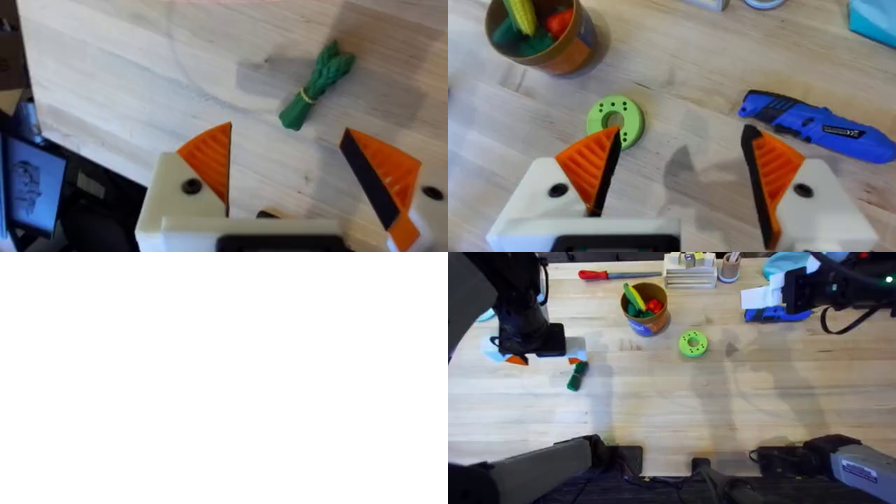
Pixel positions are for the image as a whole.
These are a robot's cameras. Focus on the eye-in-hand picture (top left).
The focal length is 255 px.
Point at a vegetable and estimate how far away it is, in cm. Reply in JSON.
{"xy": [316, 85], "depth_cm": 25.1}
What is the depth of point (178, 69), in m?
0.327
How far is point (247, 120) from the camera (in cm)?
32.5
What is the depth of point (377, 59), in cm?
24.3
